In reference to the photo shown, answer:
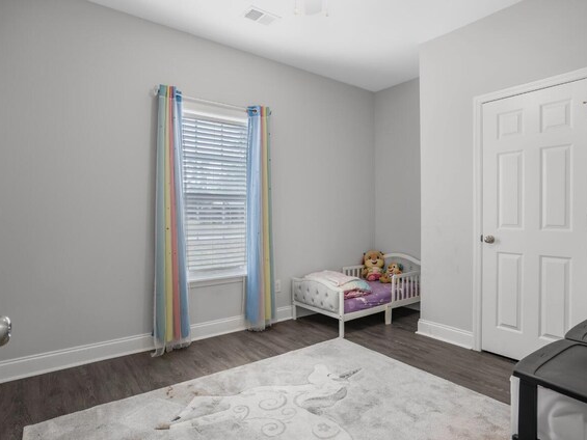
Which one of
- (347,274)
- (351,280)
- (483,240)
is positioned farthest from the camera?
(347,274)

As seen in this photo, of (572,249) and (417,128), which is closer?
(572,249)

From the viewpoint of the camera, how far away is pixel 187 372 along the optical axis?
2761mm

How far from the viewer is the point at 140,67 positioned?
3.16 metres

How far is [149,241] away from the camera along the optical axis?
321 centimetres

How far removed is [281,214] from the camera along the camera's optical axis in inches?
160

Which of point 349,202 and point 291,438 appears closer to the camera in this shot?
point 291,438

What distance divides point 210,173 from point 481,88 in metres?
2.52

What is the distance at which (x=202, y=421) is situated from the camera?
2087mm

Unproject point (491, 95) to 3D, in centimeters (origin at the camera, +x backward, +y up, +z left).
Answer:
(-309, 103, -164)

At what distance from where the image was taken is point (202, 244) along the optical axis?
11.6 ft

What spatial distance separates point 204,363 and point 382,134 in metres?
3.57

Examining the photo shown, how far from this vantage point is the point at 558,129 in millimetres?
2710

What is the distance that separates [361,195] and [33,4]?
3726mm

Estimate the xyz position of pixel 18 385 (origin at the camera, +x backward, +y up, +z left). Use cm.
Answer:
(-253, -112, 186)

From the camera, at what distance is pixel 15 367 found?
263 centimetres

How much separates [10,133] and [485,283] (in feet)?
12.6

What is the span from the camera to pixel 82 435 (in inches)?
78.0

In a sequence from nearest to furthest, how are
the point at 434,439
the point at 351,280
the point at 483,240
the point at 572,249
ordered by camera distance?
the point at 434,439, the point at 572,249, the point at 483,240, the point at 351,280

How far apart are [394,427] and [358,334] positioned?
5.22ft

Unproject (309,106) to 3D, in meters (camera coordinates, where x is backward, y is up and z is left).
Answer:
(-4.31, 1.31, -0.18)

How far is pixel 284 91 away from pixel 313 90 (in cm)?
44

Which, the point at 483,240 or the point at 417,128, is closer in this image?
the point at 483,240
